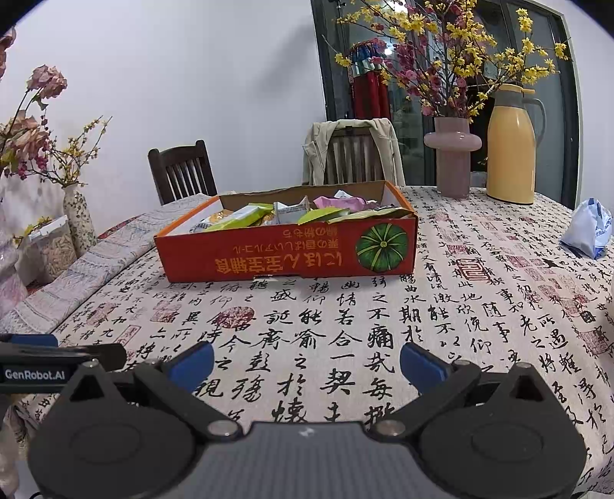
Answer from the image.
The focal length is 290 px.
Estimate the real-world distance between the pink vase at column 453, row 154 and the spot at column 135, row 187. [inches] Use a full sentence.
From the pink vase at column 453, row 154 to the spot at column 135, row 187 it is 41.1 in.
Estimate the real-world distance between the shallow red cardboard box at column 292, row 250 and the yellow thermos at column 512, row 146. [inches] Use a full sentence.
From the shallow red cardboard box at column 292, row 250 to the yellow thermos at column 512, row 146 it is 24.6 in.
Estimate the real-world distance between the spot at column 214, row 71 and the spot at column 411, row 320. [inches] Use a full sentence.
From the spot at column 214, row 71 to the spot at column 411, row 320 it is 71.1 in.
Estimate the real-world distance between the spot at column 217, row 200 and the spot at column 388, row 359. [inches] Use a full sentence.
From the spot at column 217, row 200 to the spot at column 388, row 359 it is 17.7 in.
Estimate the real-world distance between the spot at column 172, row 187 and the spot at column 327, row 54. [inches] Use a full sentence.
From the spot at column 172, row 187 to the spot at column 327, row 54 it is 62.5 in.
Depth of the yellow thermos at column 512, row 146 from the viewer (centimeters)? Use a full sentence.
The depth of the yellow thermos at column 512, row 146 is 51.2 cm.
